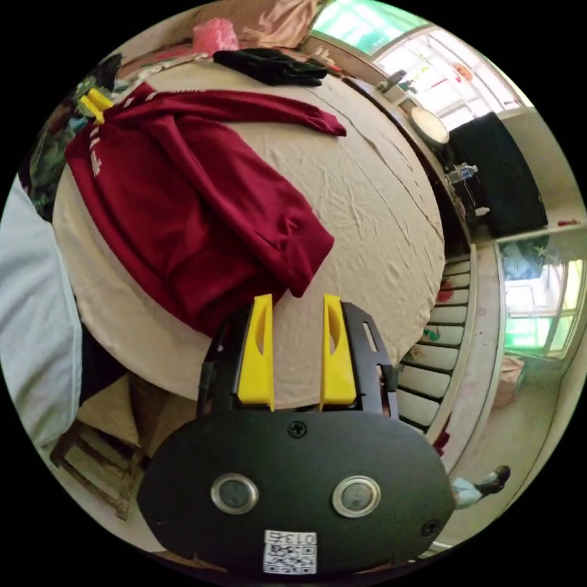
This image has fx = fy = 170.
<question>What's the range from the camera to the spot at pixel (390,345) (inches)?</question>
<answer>About 12.5 in.</answer>
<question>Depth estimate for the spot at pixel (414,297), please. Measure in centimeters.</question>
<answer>About 36.2 cm.</answer>
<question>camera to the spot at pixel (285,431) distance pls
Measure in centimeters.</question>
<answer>About 4.4 cm.</answer>
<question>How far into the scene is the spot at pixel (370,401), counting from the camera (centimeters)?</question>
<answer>About 5.7 cm.</answer>
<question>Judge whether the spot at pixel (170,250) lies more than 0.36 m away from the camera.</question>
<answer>No.</answer>
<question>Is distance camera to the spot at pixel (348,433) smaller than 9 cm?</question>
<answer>Yes.</answer>
